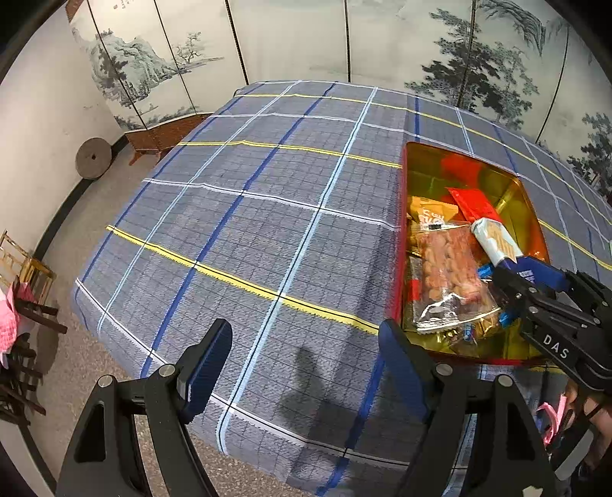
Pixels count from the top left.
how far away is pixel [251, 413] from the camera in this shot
~16.0 cm
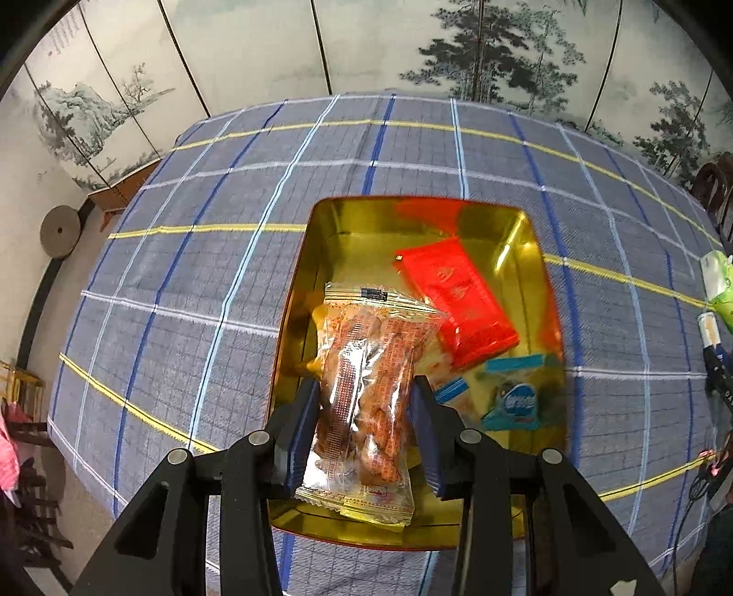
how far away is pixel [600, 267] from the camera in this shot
~21.7 cm
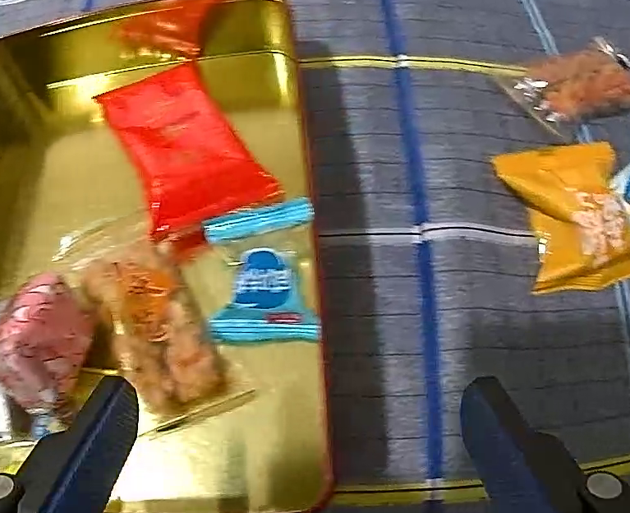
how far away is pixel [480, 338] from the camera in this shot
~20.2 cm
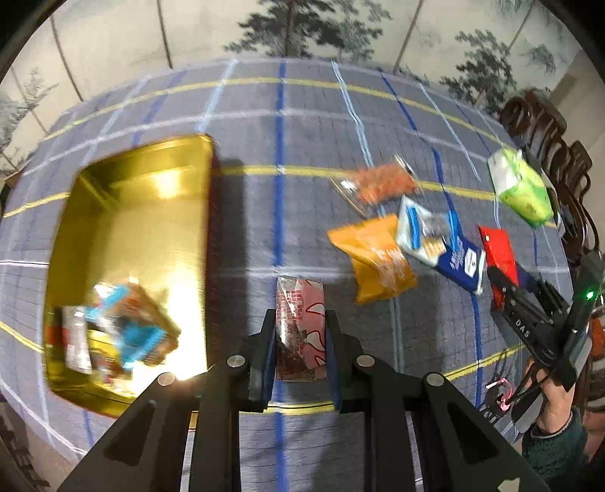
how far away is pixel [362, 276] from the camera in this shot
~18.8 cm
